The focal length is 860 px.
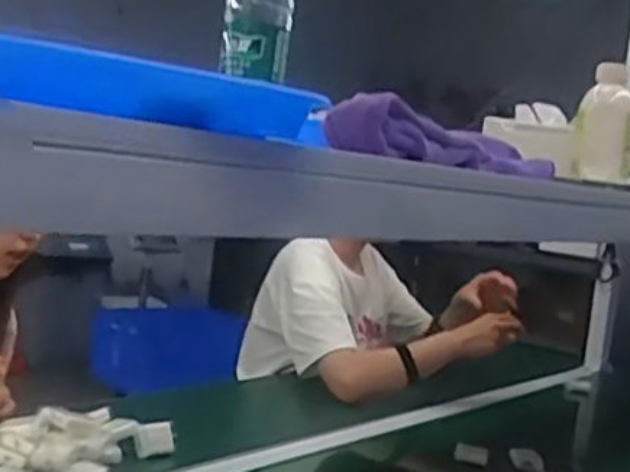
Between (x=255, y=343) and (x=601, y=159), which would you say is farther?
(x=255, y=343)

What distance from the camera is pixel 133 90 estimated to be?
439 mm

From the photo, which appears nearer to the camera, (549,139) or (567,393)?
(549,139)

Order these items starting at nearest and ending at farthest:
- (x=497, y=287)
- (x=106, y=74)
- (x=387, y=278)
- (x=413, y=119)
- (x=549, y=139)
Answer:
(x=106, y=74) < (x=413, y=119) < (x=549, y=139) < (x=497, y=287) < (x=387, y=278)

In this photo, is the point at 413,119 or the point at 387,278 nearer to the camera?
the point at 413,119

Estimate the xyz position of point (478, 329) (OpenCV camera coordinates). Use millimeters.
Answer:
(319, 182, 1659)

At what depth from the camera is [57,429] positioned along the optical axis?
1075 millimetres

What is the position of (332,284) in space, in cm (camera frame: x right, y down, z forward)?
(3.5, 9.8, 172.3)

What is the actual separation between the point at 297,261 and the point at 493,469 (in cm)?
84.6

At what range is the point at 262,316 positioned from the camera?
1.77m

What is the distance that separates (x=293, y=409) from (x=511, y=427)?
22.36 inches

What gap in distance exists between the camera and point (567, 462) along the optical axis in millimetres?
2095

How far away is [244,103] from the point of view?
0.47m

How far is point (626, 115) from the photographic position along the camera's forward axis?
108.8 centimetres

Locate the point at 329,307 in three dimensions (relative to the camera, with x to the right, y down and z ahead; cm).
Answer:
(2.8, 13.8, 164.8)

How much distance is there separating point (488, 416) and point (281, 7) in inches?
50.29

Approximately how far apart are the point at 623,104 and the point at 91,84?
831 millimetres

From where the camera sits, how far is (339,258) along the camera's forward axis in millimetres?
1785

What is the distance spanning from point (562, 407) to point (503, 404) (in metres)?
0.14

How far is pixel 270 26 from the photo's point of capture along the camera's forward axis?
2.670 ft

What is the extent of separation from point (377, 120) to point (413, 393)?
49.03 inches

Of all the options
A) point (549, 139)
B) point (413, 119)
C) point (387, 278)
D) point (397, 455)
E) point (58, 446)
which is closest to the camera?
point (413, 119)

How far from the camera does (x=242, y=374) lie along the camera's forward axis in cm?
178.1
